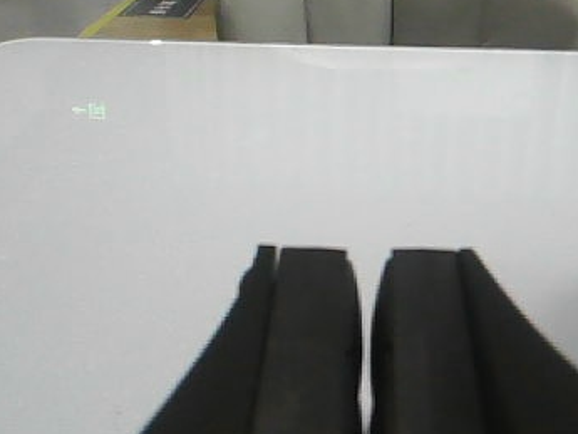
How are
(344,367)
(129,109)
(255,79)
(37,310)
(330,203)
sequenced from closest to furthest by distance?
1. (344,367)
2. (37,310)
3. (330,203)
4. (129,109)
5. (255,79)

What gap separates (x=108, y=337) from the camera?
1.418 ft

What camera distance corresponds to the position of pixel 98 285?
0.472 meters

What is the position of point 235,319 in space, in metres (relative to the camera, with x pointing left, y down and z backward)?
(0.006, 0.012, -0.099)

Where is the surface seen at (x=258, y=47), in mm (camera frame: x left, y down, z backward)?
(32, -174, -840)

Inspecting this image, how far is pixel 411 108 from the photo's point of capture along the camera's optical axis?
0.694 metres

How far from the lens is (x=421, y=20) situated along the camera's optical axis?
1.096 metres

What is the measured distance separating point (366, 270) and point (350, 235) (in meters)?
0.040

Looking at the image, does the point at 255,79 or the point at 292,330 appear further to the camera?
the point at 255,79

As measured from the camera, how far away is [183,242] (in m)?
0.511

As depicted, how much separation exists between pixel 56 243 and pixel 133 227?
4.5 cm

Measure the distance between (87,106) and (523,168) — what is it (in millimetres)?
362

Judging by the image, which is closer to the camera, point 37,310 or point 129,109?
point 37,310

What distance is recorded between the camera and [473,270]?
0.347 feet

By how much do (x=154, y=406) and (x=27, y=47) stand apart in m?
0.557

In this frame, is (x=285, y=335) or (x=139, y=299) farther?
(x=139, y=299)

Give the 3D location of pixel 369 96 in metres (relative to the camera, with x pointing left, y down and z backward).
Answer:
(-0.071, -0.107, -0.722)

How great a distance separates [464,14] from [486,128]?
0.467 metres

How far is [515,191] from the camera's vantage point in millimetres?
557

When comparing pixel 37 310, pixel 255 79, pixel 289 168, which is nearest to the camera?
pixel 37 310

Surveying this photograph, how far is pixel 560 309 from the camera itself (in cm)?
43.6

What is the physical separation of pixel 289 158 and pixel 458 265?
50.6cm

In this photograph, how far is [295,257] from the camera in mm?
109
